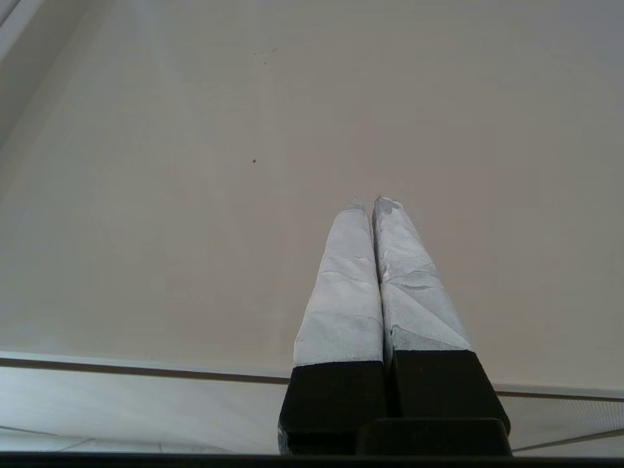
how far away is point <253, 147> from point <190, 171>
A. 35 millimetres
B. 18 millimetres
A

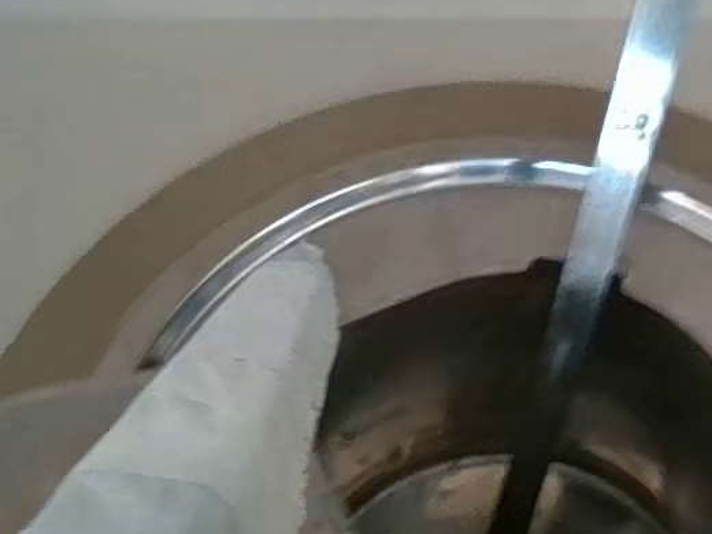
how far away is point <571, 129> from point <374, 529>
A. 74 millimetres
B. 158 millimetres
B

